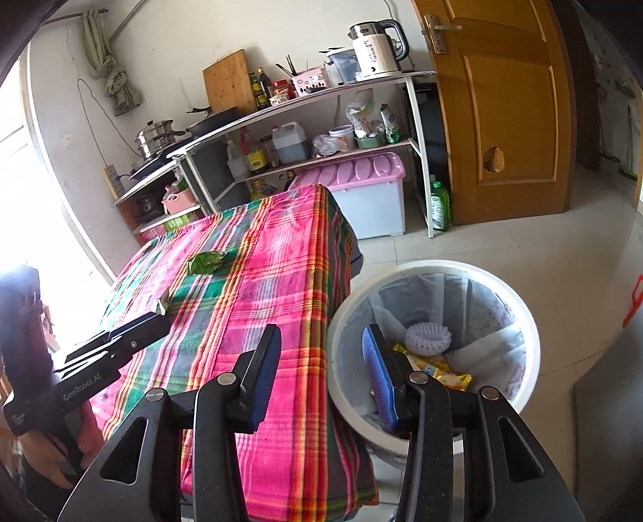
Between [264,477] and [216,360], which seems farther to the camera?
[216,360]

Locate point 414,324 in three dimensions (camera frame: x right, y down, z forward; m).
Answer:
(0.142, 0.081, 0.347)

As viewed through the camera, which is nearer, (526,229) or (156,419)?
(156,419)

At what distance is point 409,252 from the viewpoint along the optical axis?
1028 mm

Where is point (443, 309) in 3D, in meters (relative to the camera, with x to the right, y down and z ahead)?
(0.181, 0.058, 0.329)

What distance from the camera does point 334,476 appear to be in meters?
0.143

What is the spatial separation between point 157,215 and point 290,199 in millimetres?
1240

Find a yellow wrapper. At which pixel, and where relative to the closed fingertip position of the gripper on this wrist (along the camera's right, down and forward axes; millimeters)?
(442, 370), offset (177, 108, 178)

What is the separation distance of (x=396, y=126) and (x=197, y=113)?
118.1 cm

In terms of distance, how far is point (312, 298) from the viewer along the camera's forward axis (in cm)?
26.8

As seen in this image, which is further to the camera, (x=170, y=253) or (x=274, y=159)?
(x=274, y=159)

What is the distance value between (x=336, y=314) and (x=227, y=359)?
13.5 cm

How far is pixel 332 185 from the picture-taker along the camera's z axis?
100.1cm

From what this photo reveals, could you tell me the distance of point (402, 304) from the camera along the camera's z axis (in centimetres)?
33.9

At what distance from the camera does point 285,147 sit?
114.8 centimetres

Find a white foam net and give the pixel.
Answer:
[426, 337]

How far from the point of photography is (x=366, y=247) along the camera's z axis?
1141 mm

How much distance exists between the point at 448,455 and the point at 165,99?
1912 millimetres

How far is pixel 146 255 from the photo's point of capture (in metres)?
0.568
